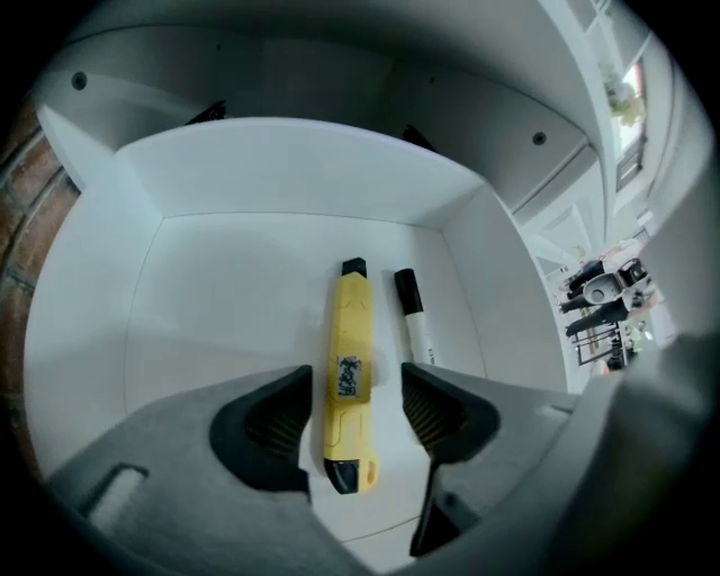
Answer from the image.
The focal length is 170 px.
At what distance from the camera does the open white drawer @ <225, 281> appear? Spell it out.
one hundred seven millimetres

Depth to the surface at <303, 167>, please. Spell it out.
one hundred eight millimetres

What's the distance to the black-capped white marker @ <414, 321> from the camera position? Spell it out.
one hundred thirty-two millimetres

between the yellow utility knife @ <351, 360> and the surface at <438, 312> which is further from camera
the surface at <438, 312>

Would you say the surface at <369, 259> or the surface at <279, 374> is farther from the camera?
the surface at <369, 259>

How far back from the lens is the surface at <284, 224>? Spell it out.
one hundred thirty-eight millimetres

